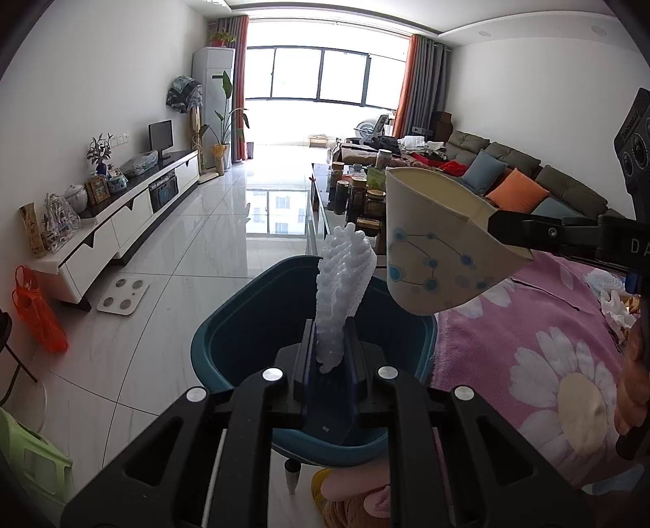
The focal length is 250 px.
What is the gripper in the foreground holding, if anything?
It appears to be holding a bumpy, translucent white piece of plastic that looks like bubble wrap.

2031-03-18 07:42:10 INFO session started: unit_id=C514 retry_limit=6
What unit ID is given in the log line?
The unit ID is C514.

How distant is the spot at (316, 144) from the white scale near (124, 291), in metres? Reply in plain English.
Estimated: 3.6 m.

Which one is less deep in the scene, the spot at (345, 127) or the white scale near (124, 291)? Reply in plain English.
The white scale near (124, 291) is closer to the camera.

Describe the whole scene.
This is a bright living room with shiny pale floor tiles, a long white cabinet with a dark top along the left wall, and a large window at the back. On the right are a sofa with cushions and a pink cloth with a white flower pattern. In the foreground, black gripper jaws are over a dark teal bin, and a second gripper on the right holds a pale paper cup.

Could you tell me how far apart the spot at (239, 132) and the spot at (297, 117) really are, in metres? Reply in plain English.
Estimated: 1.4 m.

